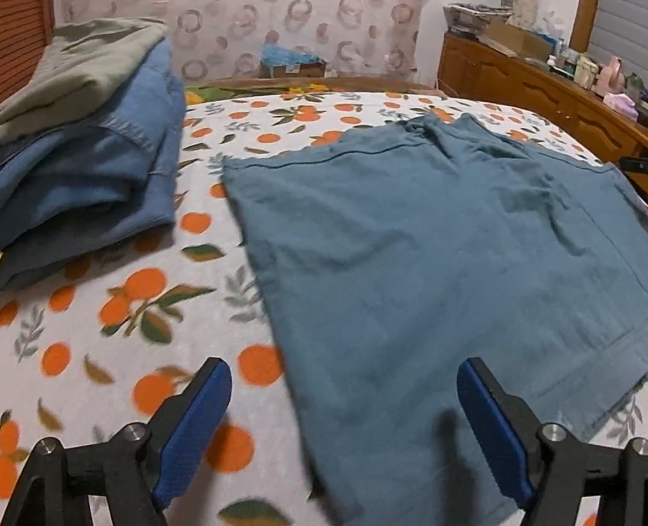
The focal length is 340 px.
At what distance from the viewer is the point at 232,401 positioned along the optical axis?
12.7 centimetres

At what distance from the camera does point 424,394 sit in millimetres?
127

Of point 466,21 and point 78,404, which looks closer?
point 78,404

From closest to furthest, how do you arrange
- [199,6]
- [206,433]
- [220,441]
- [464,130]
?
1. [206,433]
2. [220,441]
3. [464,130]
4. [199,6]

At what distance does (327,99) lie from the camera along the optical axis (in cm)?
36.7

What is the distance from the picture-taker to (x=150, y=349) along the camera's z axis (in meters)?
0.140

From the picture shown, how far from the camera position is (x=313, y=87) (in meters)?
1.243

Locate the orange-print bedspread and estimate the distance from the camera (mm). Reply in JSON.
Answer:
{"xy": [92, 347], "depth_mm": 137}

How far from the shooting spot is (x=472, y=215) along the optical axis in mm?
212

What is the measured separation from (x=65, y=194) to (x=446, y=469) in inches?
8.57

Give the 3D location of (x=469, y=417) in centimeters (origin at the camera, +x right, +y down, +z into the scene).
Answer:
(4.7, 5.1, 9.6)

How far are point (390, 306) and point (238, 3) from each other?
2006 mm

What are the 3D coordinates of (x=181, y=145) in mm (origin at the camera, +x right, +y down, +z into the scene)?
(-129, -106, 276)

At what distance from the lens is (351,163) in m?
0.253

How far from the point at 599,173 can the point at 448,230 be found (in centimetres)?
30.0

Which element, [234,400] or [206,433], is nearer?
[206,433]

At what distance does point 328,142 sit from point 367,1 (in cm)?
192.8

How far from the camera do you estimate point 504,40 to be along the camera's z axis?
138.9 cm
